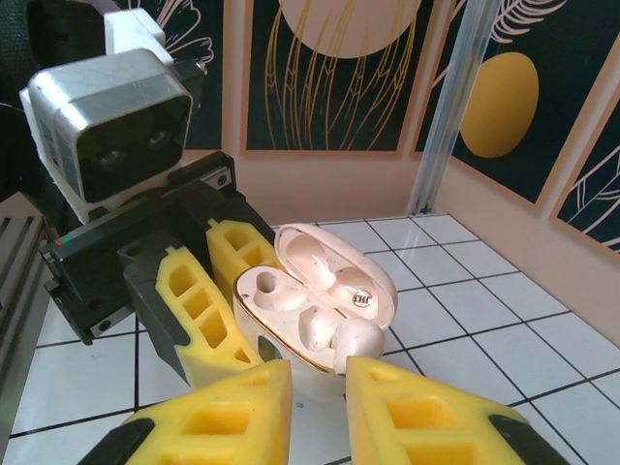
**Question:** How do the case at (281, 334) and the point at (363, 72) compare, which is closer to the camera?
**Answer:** the case at (281, 334)

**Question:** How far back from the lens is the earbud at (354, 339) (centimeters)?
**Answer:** roughly 11.5 cm

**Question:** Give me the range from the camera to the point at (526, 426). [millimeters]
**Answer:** roughly 59 mm

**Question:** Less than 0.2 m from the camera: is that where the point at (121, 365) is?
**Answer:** no

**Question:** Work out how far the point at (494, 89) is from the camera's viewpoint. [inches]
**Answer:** roughly 26.6 in

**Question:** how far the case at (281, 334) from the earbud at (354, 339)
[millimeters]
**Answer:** roughly 25 mm

